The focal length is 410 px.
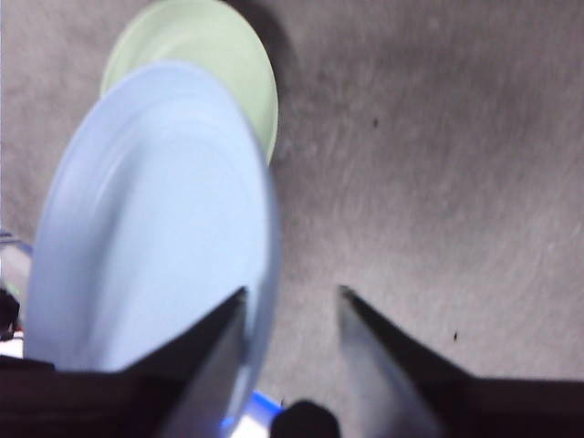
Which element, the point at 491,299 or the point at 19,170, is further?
the point at 19,170

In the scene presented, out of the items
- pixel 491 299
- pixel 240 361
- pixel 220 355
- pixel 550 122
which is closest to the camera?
pixel 220 355

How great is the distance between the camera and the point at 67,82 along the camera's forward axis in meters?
0.461

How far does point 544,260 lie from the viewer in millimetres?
276

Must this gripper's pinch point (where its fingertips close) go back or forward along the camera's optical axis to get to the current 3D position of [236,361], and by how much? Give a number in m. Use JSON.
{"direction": "back", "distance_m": 0.021}

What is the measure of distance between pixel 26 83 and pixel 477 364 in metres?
0.562

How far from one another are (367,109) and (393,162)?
0.152ft

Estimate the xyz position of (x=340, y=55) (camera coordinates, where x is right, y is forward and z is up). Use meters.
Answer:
(0.033, 0.324, 0.128)

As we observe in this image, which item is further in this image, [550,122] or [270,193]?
[550,122]

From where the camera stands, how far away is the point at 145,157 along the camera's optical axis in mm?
202

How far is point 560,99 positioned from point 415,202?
111 millimetres

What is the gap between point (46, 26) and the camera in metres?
0.468

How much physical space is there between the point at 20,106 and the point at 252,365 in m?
0.536

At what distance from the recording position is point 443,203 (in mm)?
300

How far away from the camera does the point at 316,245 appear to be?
1.137 ft

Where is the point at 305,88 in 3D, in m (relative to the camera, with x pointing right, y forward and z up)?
(0.005, 0.340, 0.106)

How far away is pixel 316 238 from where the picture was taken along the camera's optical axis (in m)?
0.346

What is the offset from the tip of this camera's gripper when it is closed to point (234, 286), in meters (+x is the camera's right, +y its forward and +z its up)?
(-0.025, 0.022, 0.000)

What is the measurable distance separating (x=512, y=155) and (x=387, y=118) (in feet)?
0.296

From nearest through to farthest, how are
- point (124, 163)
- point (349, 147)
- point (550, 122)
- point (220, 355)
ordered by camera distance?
point (220, 355) < point (124, 163) < point (550, 122) < point (349, 147)

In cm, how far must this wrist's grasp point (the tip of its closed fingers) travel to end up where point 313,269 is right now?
21.7

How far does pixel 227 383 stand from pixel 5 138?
0.564 m

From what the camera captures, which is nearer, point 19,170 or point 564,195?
point 564,195

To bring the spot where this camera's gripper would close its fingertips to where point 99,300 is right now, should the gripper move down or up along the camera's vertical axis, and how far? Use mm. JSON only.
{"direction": "down", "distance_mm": 21}

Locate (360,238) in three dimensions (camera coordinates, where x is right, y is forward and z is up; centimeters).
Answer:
(4.9, 32.9, -1.7)

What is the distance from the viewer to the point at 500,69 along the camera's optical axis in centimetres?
27.7

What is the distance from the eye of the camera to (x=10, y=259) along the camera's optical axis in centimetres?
54.0
